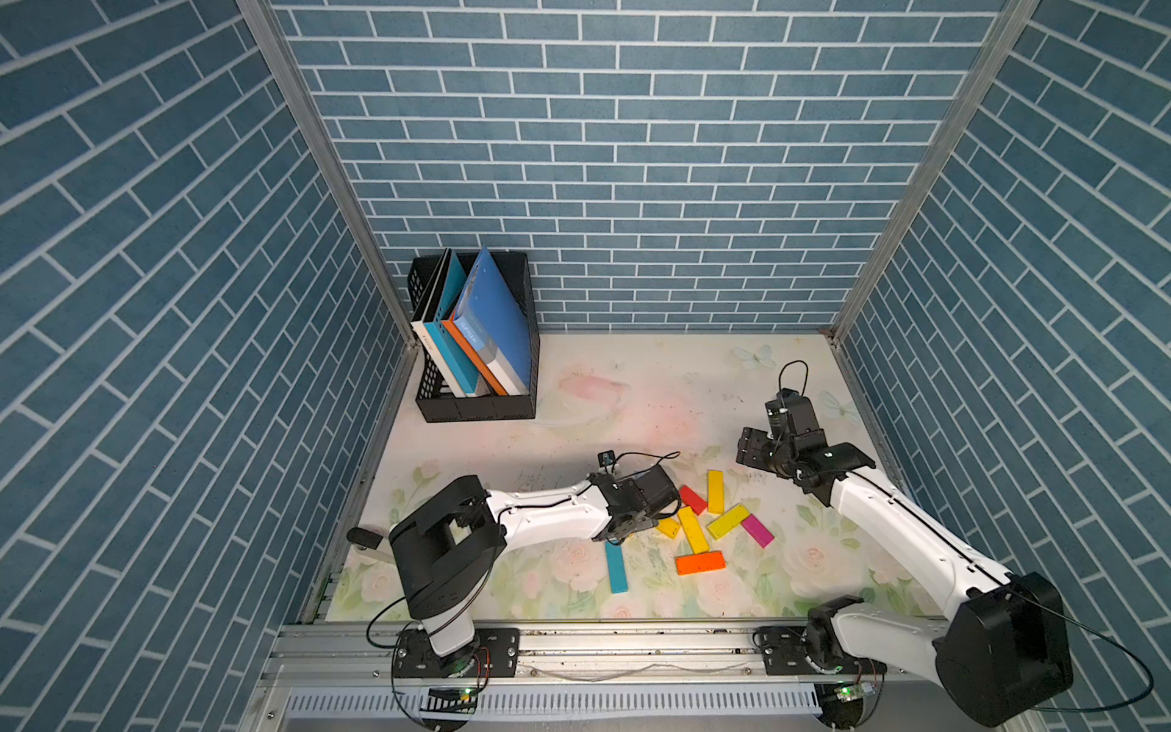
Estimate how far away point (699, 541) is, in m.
0.872
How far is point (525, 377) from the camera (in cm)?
103.2
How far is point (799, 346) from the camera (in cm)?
122.4
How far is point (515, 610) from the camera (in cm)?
80.0
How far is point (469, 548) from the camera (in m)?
0.446
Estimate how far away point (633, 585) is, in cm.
82.6
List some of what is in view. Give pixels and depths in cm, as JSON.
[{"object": "white black book", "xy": [447, 374], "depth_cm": 93.3}, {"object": "teal book", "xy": [454, 358], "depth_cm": 89.3}, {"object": "orange block", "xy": [694, 563], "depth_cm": 85.0}, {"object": "orange spine book", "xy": [484, 372], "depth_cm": 94.9}, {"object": "black mesh book basket", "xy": [440, 402], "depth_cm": 99.6}]
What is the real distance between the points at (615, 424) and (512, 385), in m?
0.253
